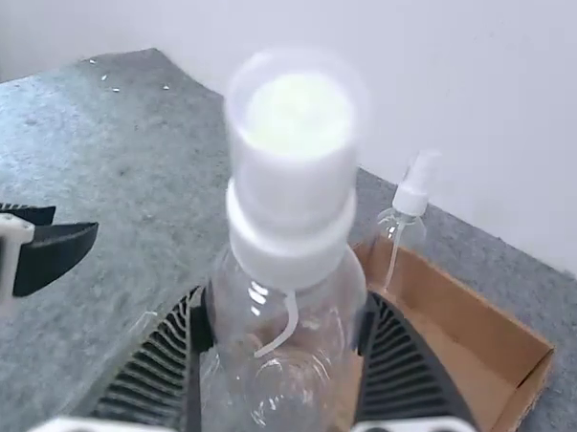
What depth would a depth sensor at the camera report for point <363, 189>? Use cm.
51 centimeters
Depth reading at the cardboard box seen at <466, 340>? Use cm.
35 centimeters
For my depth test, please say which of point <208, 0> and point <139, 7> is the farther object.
Point <139, 7>
